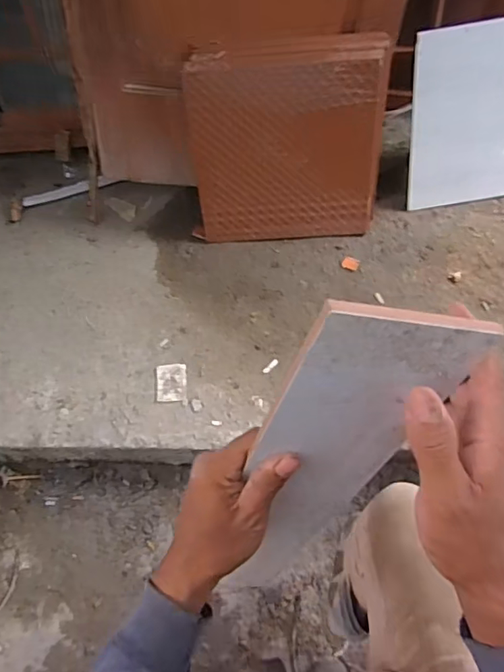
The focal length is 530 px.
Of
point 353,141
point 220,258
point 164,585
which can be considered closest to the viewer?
point 164,585

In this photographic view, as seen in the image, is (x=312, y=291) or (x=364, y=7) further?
(x=312, y=291)

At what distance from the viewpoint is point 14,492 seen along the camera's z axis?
1.619 m

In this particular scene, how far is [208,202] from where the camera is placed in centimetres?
163.3

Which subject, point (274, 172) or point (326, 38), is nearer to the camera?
point (326, 38)

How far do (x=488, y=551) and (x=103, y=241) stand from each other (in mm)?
1657

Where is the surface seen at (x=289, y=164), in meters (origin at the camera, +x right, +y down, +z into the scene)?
(0.114, -0.516, 1.588)

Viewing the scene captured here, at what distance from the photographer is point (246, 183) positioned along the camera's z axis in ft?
5.345

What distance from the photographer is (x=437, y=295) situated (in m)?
1.567

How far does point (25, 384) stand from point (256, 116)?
1019 millimetres

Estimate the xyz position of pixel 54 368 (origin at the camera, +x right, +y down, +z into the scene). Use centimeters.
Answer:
(-58.5, 9.7, 157.8)

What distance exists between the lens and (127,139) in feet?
5.370

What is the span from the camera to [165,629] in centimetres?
39.3

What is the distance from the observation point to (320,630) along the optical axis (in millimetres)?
1422

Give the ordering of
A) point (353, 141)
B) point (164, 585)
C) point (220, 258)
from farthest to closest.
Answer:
point (220, 258)
point (353, 141)
point (164, 585)

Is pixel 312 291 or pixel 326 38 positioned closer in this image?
pixel 326 38

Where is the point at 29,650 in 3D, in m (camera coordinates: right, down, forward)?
(-0.616, 0.871, 1.471)

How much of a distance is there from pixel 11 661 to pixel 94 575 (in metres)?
0.297

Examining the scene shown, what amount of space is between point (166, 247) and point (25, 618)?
116.1cm

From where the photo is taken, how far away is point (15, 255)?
1778mm

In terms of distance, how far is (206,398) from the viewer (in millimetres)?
1468

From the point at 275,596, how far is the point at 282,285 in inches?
35.32

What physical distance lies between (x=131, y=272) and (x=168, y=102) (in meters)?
0.523
